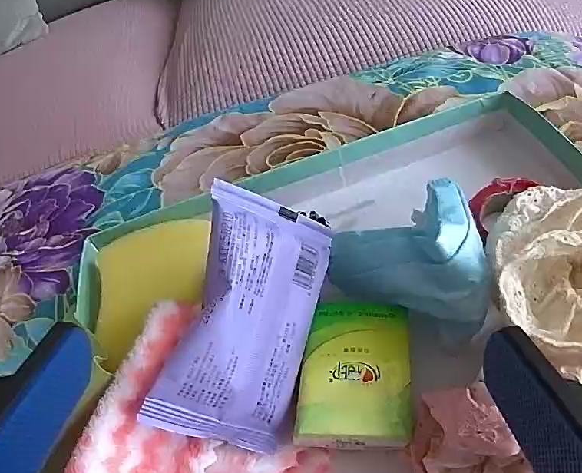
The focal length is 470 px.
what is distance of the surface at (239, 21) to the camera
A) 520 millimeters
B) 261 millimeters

A

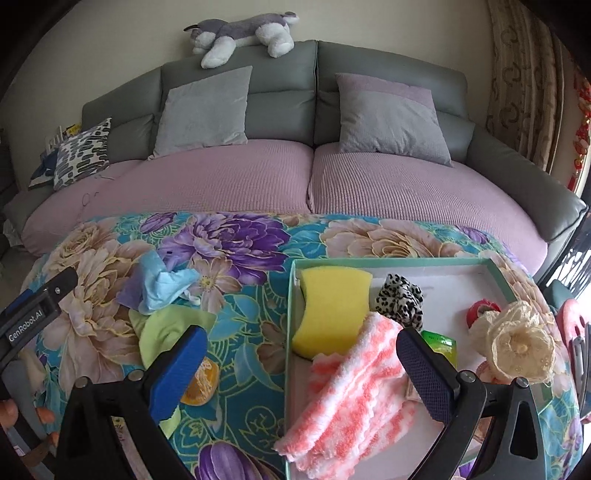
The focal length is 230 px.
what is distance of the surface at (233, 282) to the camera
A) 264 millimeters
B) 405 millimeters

A

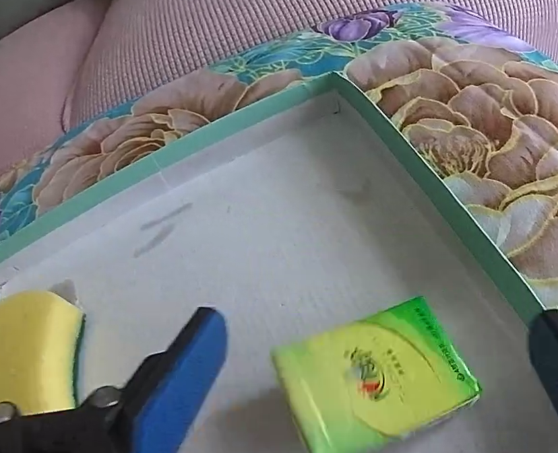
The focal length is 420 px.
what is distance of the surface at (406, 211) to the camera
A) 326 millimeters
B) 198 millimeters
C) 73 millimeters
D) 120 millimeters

B

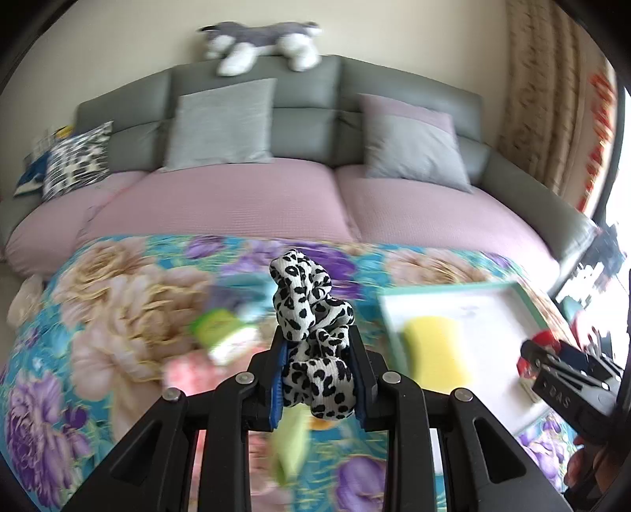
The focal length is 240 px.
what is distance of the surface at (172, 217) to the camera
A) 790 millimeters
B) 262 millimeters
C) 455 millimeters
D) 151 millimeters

C

